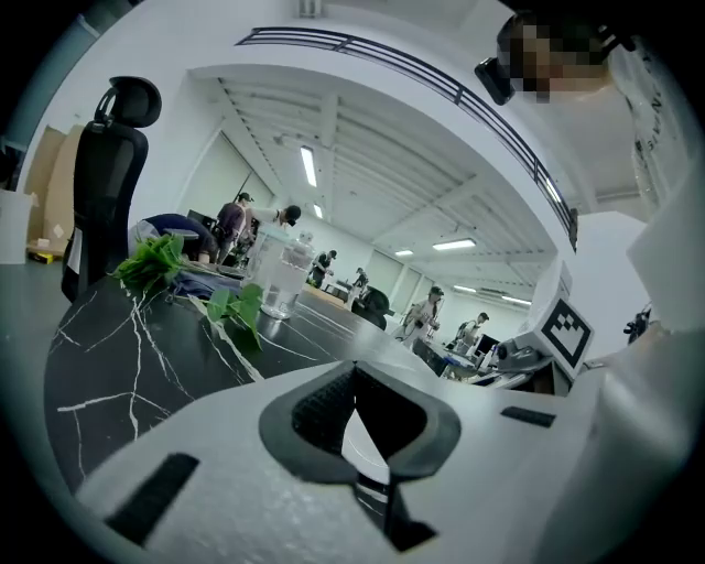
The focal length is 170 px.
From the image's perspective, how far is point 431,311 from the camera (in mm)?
2646

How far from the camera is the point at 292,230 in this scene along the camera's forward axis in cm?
464.0

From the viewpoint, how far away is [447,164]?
1.615 m

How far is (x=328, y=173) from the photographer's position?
296.8cm

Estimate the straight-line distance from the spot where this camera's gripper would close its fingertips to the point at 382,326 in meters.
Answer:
1.065

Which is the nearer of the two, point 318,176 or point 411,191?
point 411,191

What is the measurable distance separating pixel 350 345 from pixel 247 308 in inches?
9.97

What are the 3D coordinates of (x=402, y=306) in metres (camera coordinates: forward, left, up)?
(4.350, -1.325, -0.696)

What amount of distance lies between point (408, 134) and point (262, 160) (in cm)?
352.2

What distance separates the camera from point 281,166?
11.004 ft

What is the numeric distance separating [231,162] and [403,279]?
4.948 m

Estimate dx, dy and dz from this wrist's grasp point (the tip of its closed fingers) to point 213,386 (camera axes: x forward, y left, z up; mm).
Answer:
(15, 153, -56)

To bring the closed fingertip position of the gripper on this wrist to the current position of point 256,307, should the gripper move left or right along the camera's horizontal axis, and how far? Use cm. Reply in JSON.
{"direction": "left", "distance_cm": 20.3}

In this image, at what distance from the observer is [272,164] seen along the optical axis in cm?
336.1

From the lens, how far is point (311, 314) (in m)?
0.489

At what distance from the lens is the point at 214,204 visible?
2653 mm

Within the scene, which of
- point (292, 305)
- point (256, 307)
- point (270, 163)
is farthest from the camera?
point (270, 163)

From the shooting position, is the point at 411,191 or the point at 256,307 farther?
the point at 411,191

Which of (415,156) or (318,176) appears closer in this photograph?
(415,156)

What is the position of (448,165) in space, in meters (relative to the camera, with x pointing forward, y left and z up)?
(1.621, -1.160, 1.406)

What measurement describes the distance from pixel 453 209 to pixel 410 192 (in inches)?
30.46

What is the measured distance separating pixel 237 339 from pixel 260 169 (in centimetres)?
479.1

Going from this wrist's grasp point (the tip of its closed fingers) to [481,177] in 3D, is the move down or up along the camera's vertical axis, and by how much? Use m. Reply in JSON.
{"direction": "up", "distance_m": 1.260}

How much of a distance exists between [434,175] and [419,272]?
2873mm

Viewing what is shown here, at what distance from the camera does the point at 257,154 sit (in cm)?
292.5

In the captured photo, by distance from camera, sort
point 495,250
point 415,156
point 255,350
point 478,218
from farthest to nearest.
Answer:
point 495,250, point 478,218, point 415,156, point 255,350

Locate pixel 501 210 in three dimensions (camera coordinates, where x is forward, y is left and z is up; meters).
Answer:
(1.780, -2.090, 0.991)
